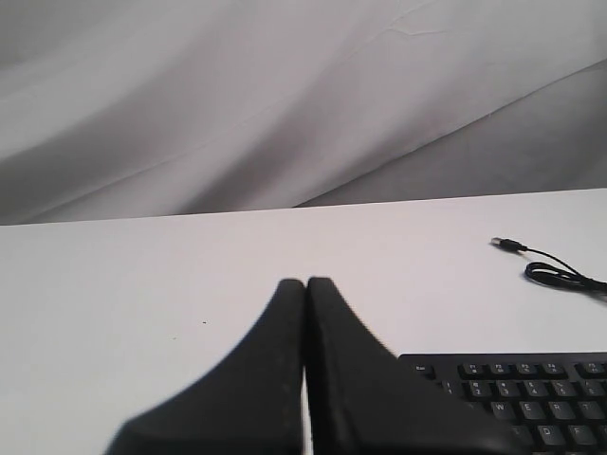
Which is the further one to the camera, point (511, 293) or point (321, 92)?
point (321, 92)

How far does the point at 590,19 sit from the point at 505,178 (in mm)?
242

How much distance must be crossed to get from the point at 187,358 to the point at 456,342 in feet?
0.74

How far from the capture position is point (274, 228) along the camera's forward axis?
57.1 cm

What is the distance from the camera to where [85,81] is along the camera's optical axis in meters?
0.67

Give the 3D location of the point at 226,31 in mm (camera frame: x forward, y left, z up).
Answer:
(624, 100, 233)

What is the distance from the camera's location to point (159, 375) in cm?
39.3

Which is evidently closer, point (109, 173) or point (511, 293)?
point (511, 293)

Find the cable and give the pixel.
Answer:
[549,271]

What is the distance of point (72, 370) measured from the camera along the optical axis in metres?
0.41

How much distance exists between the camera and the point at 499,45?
624mm

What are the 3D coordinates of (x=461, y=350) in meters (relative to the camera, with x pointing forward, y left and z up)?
(0.360, -0.122, -0.110)

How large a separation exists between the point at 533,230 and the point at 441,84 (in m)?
0.26

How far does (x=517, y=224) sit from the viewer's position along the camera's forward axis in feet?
1.65

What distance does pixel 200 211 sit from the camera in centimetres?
78.4

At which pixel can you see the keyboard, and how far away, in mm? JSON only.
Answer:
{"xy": [531, 399], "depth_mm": 286}

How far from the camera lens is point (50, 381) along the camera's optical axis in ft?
1.33

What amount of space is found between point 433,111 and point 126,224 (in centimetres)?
45.7

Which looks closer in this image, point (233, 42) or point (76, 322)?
point (76, 322)
